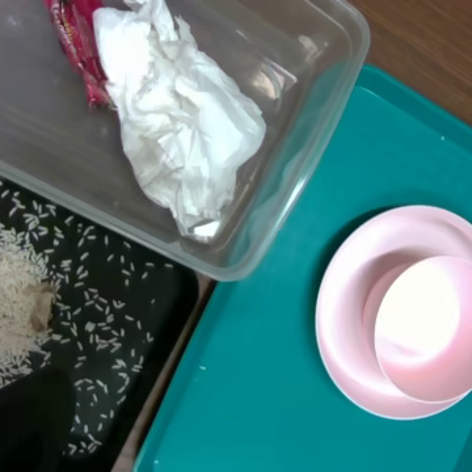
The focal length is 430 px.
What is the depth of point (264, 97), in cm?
34.7
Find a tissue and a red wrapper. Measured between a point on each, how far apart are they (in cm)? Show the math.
Tissue: pixel (192, 122), depth ≈ 30.0 cm
Red wrapper: pixel (84, 58), depth ≈ 27.7 cm
Offset across the image ≈ 7.6 cm
Depth offset = 30.0 - 27.7 = 2.3 cm
Total distance = √(offset across the image² + depth offset²) = √(7.6² + 2.3²) = 7.9 cm
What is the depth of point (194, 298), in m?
0.340
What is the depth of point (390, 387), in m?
0.383
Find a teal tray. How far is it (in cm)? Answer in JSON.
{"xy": [256, 413], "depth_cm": 35.9}
